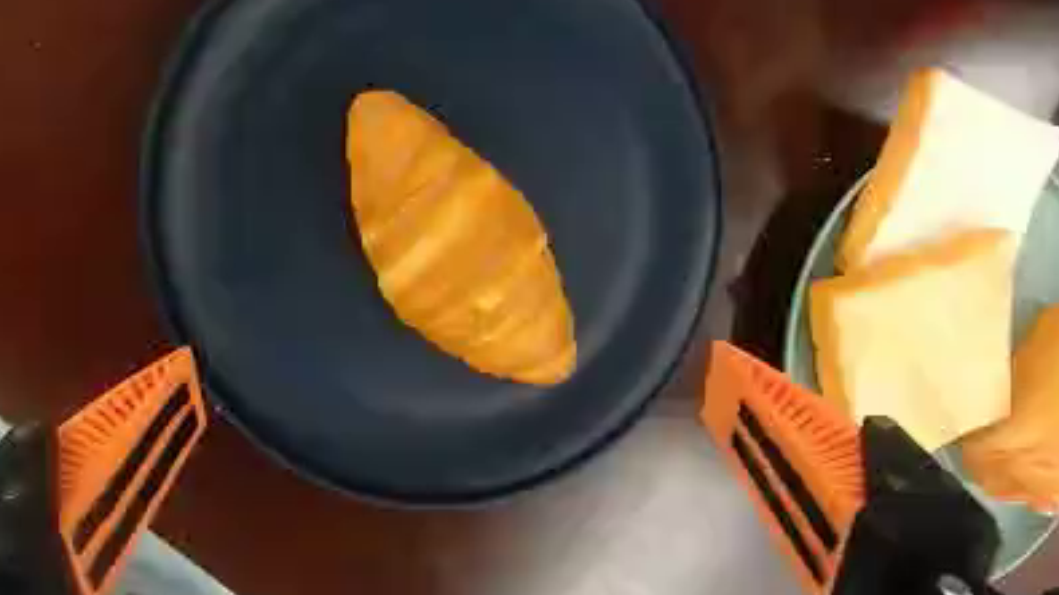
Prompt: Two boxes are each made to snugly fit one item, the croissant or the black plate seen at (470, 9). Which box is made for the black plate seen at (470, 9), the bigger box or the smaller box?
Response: the bigger box

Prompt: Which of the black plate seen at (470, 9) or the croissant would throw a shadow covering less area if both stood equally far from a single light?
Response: the croissant

